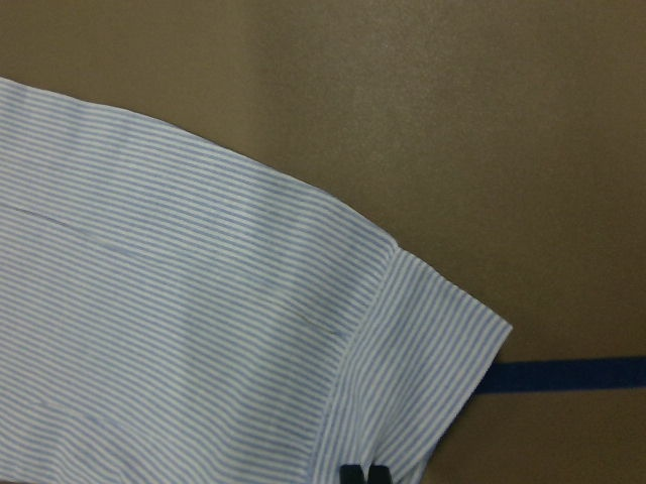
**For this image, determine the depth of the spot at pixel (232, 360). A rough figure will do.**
about 17 centimetres

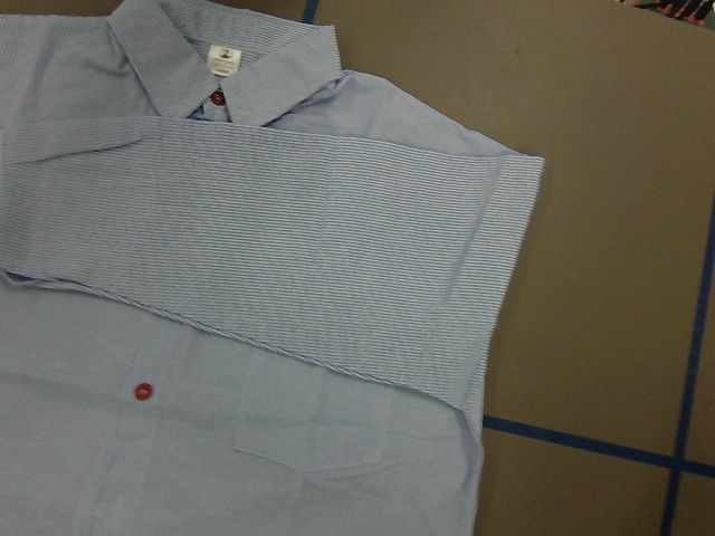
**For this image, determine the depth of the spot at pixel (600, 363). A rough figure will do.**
about 43 centimetres

